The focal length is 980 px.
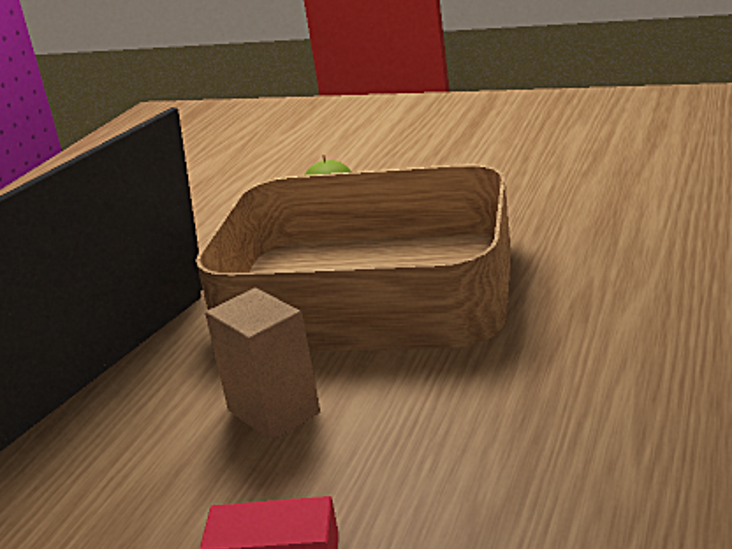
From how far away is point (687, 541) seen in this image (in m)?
0.624

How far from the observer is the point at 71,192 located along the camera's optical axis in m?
0.810

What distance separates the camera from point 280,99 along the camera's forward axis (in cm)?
160.4

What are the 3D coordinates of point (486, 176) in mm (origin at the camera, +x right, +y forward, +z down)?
(123, 1004, -100)

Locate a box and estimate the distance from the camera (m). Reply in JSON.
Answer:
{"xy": [264, 363], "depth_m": 0.744}

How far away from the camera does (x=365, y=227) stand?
1.065 m

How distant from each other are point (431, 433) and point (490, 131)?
66.6 cm

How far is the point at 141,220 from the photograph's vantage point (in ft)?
2.938

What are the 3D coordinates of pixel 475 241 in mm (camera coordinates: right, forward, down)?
(114, 1027, -35)

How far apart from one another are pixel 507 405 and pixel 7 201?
1.379 ft

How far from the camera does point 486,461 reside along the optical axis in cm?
71.6

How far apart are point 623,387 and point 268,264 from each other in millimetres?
420

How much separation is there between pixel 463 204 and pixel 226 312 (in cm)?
35.5

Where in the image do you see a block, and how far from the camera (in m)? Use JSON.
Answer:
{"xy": [270, 544], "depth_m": 0.618}

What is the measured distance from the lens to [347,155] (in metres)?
1.321

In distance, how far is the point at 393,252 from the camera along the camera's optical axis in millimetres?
1032
